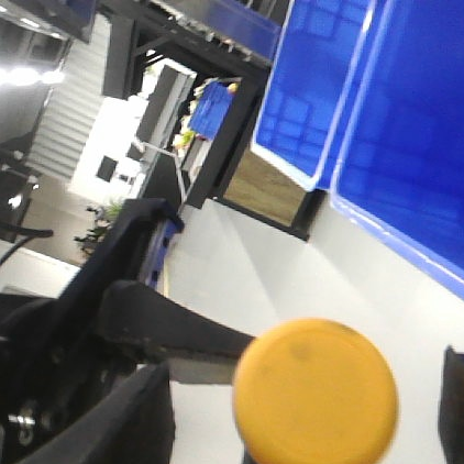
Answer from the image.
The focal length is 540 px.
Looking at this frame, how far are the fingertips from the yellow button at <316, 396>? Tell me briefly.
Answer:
Distance from the claw tips to the yellow button at <316, 396> is estimated at 5 mm.
